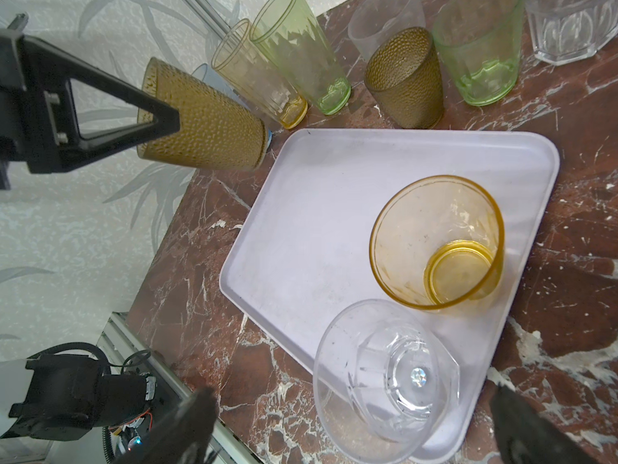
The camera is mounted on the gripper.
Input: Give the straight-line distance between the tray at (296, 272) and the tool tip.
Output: 27.5 cm
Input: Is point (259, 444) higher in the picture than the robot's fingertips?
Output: no
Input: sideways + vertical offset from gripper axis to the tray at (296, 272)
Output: left 7.4 cm, down 10.7 cm
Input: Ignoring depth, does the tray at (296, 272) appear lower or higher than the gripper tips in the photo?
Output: higher
